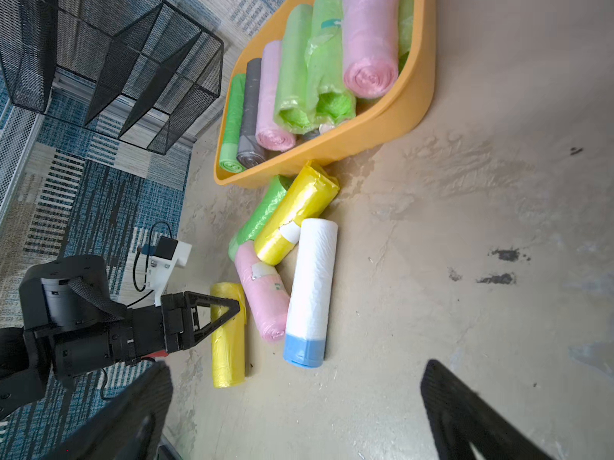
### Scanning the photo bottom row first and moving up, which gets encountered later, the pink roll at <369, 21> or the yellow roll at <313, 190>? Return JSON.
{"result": "the pink roll"}

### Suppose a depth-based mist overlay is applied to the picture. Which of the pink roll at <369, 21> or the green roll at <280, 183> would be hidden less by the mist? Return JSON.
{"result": "the pink roll"}

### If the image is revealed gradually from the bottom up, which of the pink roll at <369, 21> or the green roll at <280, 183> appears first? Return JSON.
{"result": "the green roll"}

